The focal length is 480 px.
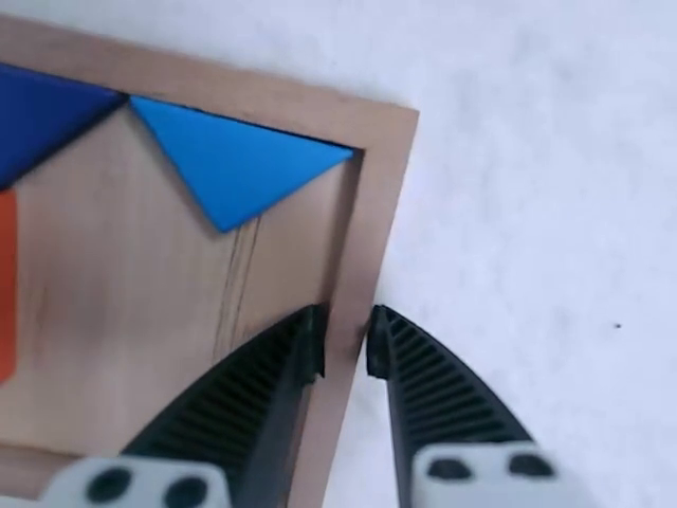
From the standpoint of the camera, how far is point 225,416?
0.09 metres

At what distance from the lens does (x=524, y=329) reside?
0.12 meters

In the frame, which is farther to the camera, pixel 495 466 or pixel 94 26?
pixel 94 26

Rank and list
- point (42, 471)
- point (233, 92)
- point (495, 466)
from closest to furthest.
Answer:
point (495, 466) < point (233, 92) < point (42, 471)

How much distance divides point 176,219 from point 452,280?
6.9 centimetres

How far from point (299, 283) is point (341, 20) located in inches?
2.39

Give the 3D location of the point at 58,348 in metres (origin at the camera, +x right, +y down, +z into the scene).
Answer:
(-0.076, 0.024, 0.124)

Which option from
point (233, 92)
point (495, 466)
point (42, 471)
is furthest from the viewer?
point (42, 471)

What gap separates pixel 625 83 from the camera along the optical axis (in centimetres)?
10.7

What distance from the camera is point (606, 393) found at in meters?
0.13

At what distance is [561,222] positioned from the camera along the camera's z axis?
0.12 m

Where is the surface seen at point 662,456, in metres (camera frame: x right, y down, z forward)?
(0.086, 0.056, 0.132)

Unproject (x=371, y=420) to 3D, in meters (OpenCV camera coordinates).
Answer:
(0.006, 0.045, 0.130)

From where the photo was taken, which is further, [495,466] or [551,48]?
[551,48]

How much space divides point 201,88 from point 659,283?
0.386 feet

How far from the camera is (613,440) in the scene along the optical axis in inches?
5.14

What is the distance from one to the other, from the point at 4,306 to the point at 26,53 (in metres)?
0.06

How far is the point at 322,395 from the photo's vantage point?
12.5 centimetres

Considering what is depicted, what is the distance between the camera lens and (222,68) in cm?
10.1

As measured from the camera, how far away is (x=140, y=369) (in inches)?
4.98

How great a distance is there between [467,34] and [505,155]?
0.091ft

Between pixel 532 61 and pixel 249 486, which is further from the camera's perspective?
pixel 532 61

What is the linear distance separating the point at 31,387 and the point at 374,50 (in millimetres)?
123
